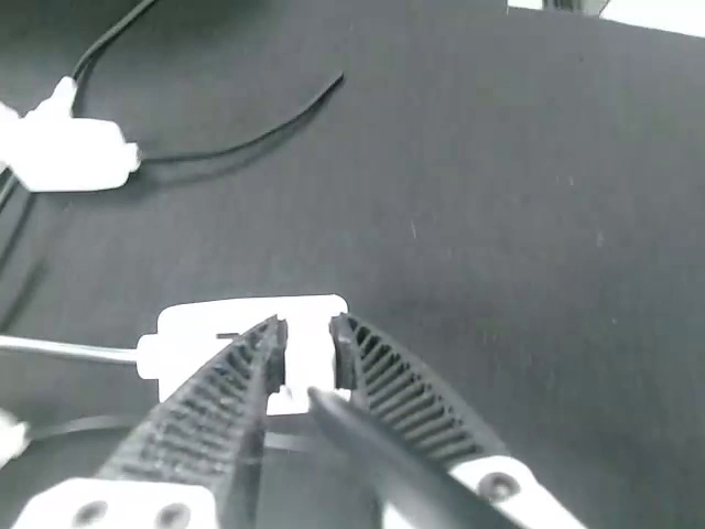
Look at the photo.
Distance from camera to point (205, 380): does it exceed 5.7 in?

no

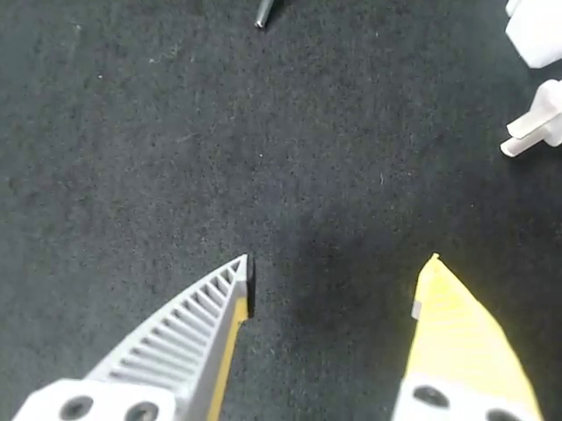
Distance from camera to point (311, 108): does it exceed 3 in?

yes

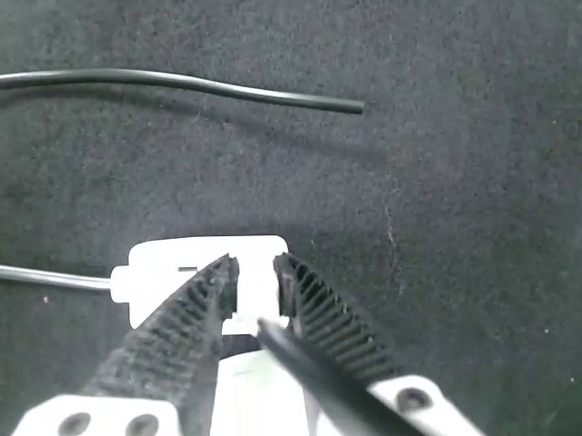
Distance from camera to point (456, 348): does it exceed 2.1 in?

yes

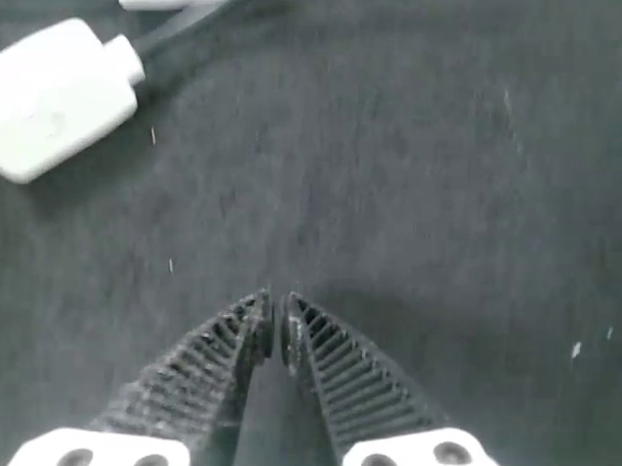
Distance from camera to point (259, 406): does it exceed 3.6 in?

yes

